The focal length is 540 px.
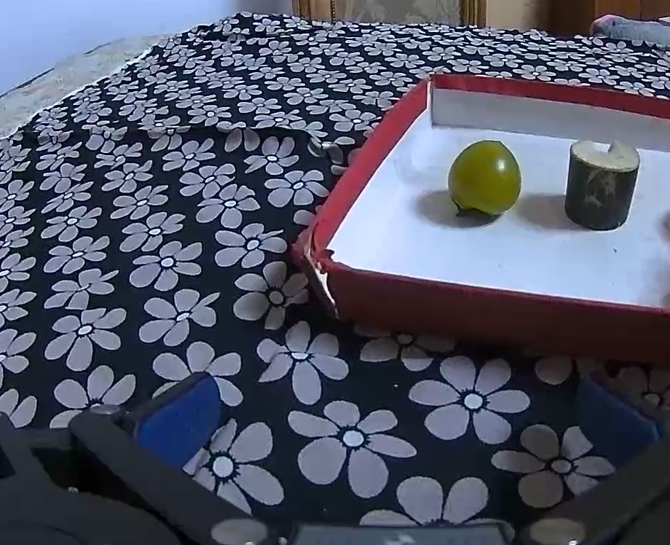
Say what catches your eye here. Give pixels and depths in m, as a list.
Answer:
- flower-print bedspread (124, 233): 0.270 m

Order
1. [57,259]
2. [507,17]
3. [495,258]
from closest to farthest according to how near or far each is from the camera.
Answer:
1. [495,258]
2. [57,259]
3. [507,17]

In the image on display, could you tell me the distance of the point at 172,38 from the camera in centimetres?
62.5

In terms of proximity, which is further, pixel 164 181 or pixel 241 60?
pixel 241 60

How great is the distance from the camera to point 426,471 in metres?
0.143

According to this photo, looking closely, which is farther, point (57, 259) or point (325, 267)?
point (57, 259)

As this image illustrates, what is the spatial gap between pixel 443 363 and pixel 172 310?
108 mm

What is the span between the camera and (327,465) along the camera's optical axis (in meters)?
0.147

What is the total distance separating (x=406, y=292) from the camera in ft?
0.574

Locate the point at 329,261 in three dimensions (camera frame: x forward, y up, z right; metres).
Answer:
(0.181, 0.004, -0.002)

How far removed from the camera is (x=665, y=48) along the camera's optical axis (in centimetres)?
50.7

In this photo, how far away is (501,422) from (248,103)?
0.338 metres

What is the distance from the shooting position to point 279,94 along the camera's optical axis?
43.1cm

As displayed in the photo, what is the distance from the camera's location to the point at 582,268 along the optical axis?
0.215 meters

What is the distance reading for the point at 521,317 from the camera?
0.166 metres

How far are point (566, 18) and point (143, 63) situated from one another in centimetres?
95.5

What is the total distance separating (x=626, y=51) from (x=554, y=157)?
1.149ft

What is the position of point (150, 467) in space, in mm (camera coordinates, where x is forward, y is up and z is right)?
(81, -32, -31)
